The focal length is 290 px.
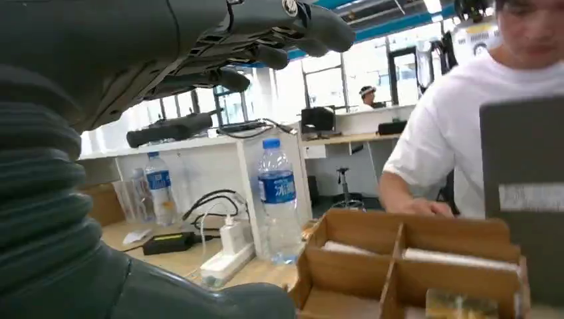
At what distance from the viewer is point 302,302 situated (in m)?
0.327

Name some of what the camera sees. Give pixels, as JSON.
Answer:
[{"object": "cardboard box", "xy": [399, 266]}]
